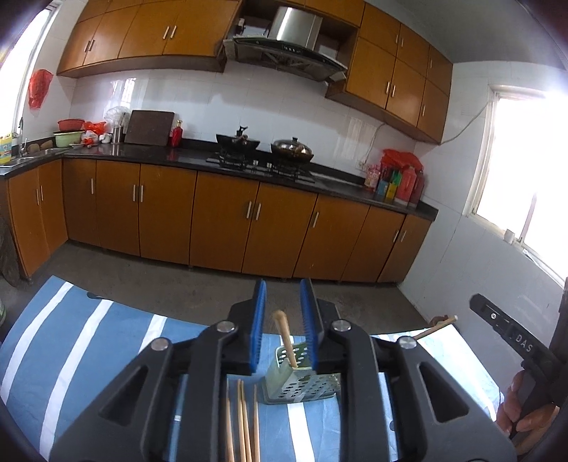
(1) If you measured from the camera, would the surface at (99, 281) or the surface at (420, 209) be closer?
Solution: surface at (99, 281)
(2) What's the camera depth reading for the surface at (383, 218) in millimetres? A rough figure will do. Digits only.
Solution: 1491
(3) Can you tell how far the surface at (320, 64) is from the camera in millimetres? A rough figure will do. Digits only.
Solution: 1101
(4) depth from camera for the surface at (276, 198)
Answer in millimetres. A rough figure will do. Digits only.
Solution: 1294
(5) Compute the depth of the surface at (149, 281) in camera coordinates. Answer in millimetres. A rough figure will do. Digits only.
Solution: 1195
(6) Estimate the distance between the camera and the surface at (186, 312). Answer in millimetres. A rough figure will do. Digits only.
Solution: 1098
(7) Estimate the true distance between the surface at (383, 218) and the surface at (276, 198). Answer in millimetres. A rough figure will do. Digits only.
Solution: 811
